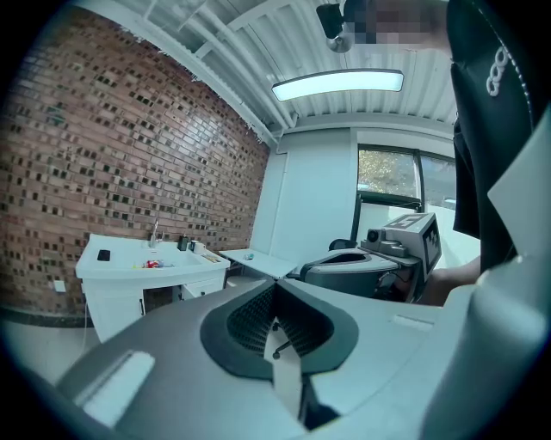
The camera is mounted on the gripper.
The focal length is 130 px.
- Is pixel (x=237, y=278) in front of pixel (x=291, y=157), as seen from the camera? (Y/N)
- Y
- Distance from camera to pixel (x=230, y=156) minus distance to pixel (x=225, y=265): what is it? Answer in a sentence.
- Pixel (x=230, y=156) is farther from the camera than pixel (x=225, y=265) by 0.47 m.
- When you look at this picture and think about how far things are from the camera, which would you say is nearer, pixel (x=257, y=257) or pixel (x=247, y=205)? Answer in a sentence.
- Of the two, pixel (x=257, y=257) and pixel (x=247, y=205), the one nearest the camera is pixel (x=257, y=257).
